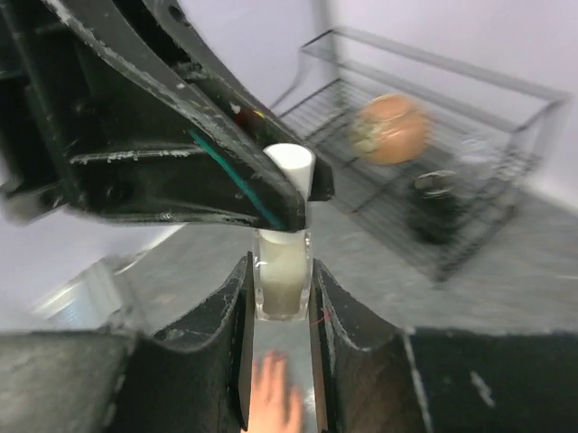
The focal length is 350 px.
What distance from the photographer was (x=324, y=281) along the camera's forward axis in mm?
125

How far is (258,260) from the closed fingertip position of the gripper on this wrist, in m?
0.027

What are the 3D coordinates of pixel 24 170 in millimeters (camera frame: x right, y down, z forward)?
(-90, -16, 119)

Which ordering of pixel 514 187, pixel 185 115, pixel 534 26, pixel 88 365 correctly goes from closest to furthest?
1. pixel 88 365
2. pixel 185 115
3. pixel 534 26
4. pixel 514 187

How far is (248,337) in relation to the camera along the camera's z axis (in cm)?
12.7

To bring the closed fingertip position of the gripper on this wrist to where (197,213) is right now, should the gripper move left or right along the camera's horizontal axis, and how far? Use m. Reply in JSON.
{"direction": "left", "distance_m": 0.028}

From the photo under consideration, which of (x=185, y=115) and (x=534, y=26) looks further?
(x=534, y=26)

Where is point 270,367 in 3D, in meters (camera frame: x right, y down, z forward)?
(-0.026, 0.235, 0.550)

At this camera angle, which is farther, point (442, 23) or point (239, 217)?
point (442, 23)

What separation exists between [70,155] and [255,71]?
0.761m

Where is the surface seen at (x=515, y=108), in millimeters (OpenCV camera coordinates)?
(387, -184, 594)

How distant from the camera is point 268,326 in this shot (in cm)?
61.0

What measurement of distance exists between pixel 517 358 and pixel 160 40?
0.135 meters

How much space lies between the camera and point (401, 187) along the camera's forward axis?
713 mm

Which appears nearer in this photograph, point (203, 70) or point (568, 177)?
point (203, 70)

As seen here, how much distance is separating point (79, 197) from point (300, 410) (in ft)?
1.624

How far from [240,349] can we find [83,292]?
31.65 inches

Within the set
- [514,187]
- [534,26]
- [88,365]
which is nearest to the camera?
[88,365]

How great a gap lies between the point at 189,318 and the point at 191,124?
56mm

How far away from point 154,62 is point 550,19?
1.926 feet

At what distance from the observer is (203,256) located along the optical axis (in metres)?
0.745

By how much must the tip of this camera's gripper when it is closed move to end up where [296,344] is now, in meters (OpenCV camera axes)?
(0.017, 0.188, 0.430)

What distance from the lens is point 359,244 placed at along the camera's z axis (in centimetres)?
66.4

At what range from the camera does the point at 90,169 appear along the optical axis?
119 millimetres

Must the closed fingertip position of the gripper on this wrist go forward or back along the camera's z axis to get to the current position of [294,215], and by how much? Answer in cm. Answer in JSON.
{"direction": "back", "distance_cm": 4.2}

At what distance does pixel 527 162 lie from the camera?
638 mm

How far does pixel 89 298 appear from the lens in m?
0.753
